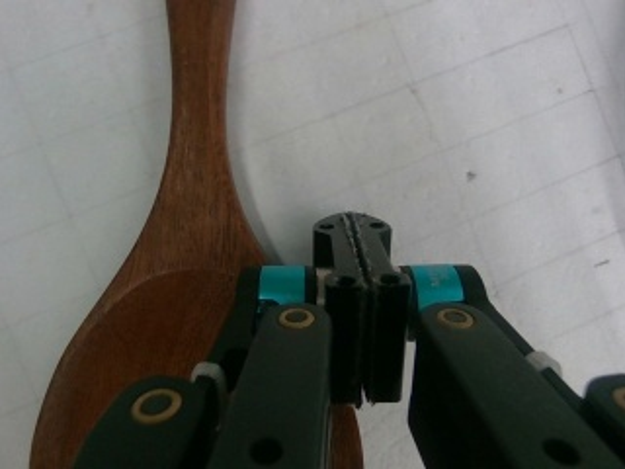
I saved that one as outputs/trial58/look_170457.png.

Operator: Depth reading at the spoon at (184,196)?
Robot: The range from the camera to the spoon at (184,196) is 0.096m.
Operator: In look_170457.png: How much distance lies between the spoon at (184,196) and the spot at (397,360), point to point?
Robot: A string stretched from the spoon at (184,196) to the spot at (397,360) would measure 0.058m.
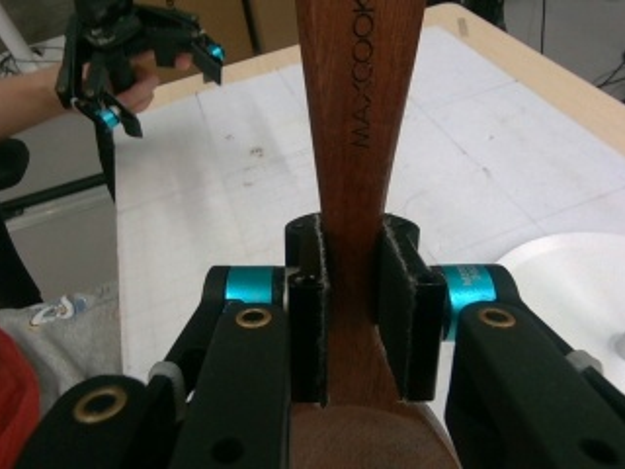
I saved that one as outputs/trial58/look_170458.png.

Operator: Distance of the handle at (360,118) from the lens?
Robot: The handle at (360,118) lies at roughly 0.078m from the camera.
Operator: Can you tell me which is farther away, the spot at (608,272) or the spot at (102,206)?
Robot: Given the spot at (608,272) and the spot at (102,206), the farther one from the lens is the spot at (102,206).
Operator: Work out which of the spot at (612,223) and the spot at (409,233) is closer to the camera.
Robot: Of the spot at (612,223) and the spot at (409,233), nearest the camera position is the spot at (409,233).
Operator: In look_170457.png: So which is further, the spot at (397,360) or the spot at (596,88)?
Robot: Ranking the spot at (397,360) and the spot at (596,88) by depth, the farther comes out as the spot at (596,88).
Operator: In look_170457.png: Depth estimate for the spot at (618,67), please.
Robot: The spot at (618,67) appears at a camera distance of 0.119m.
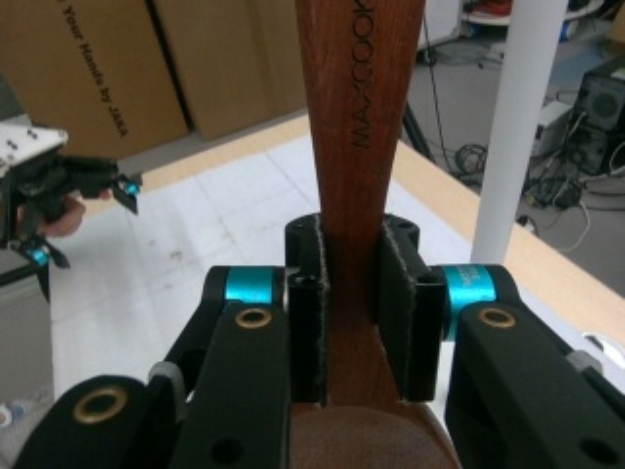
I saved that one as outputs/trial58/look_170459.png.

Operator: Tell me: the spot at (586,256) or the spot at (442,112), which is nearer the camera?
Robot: Depth-wise, of the spot at (586,256) and the spot at (442,112), the nearer is the spot at (586,256).
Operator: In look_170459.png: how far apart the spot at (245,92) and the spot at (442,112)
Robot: Going straight from the spot at (245,92) to the spot at (442,112) covers 0.923m.
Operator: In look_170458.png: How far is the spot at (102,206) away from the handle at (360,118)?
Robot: The direct distance between the spot at (102,206) and the handle at (360,118) works out to 1.488m.
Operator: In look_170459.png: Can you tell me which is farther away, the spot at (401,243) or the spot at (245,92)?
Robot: Of the spot at (401,243) and the spot at (245,92), the more remote from the camera is the spot at (245,92).
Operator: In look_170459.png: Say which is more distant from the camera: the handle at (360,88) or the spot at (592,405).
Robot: Seen from the camera, of the handle at (360,88) and the spot at (592,405) the further one is the handle at (360,88).
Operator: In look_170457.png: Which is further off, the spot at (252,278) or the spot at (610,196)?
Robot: Looking at the spot at (252,278) and the spot at (610,196), the one further back is the spot at (610,196).
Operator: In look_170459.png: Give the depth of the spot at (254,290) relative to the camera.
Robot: The spot at (254,290) appears at a camera distance of 0.081m.
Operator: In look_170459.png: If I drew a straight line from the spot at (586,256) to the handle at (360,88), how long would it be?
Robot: Going straight from the spot at (586,256) to the handle at (360,88) covers 1.493m.
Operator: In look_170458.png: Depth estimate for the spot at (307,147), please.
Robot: The camera is separated from the spot at (307,147) by 0.488m.
